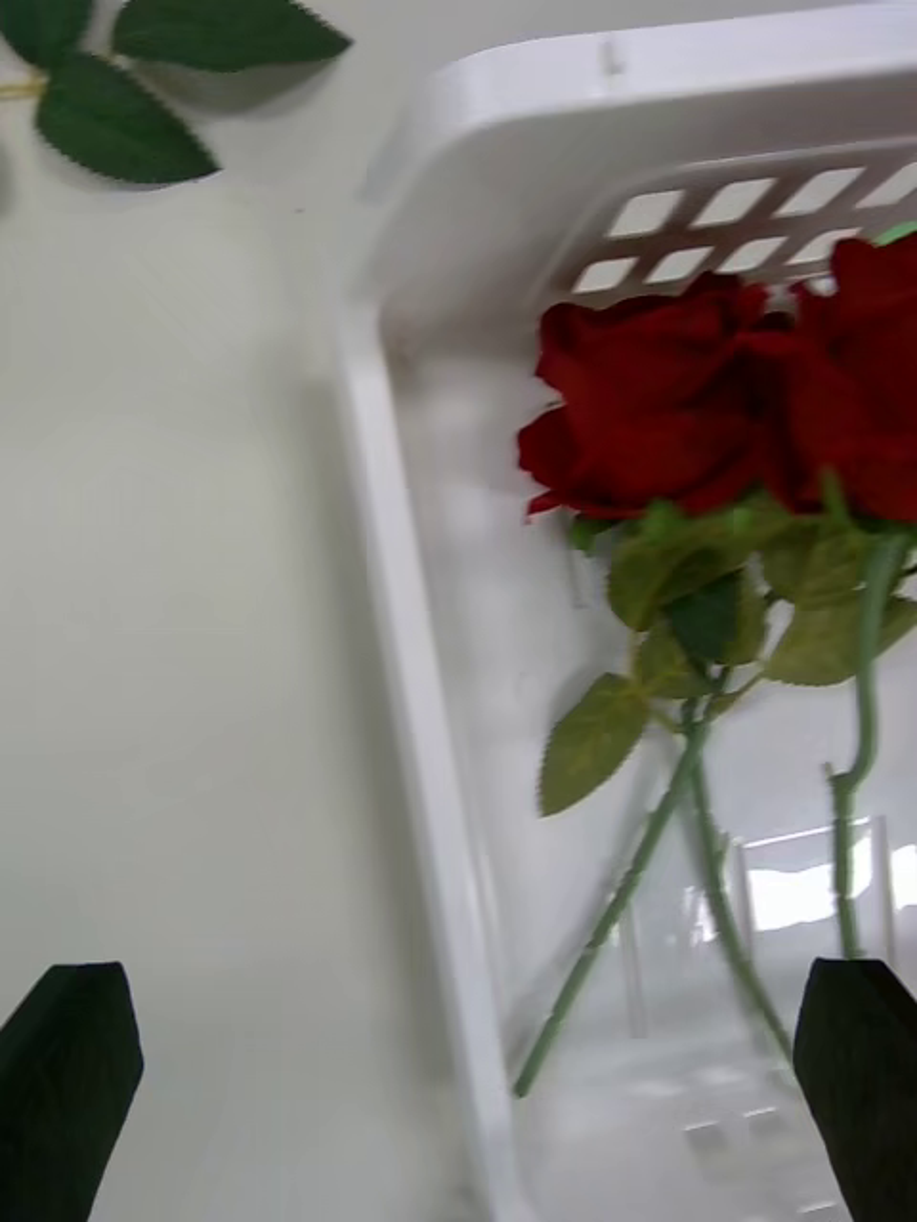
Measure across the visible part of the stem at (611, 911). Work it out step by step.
True size: about 16.0 cm
Edge pixels: (518, 1096), (706, 727)
Apparent size = sqrt((706 - 518)^2 + (1096 - 727)^2) = 414 px
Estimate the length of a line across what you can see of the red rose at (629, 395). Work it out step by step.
True size: about 5.5 cm
Edge pixels: (560, 393), (755, 400)
Apparent size = sqrt((755 - 560)^2 + (400 - 393)^2) = 195 px
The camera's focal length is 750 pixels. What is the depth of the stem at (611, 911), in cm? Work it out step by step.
Distance from the camera = focal length * true size / apparent size = 750 * 16.0 / 414 = 29.0 cm
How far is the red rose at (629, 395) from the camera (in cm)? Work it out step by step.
Distance from the camera = focal length * true size / apparent size = 750 * 5.5 / 195 = 21.2 cm
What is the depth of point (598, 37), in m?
0.15
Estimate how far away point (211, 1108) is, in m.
0.30
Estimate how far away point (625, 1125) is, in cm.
29.5
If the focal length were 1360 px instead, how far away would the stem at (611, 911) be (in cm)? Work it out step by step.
Distance from the camera = focal length * true size / apparent size = 1360 * 16.0 / 414 = 52.6 cm
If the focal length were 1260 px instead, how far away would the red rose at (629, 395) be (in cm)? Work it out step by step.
Distance from the camera = focal length * true size / apparent size = 1260 * 5.5 / 195 = 35.5 cm
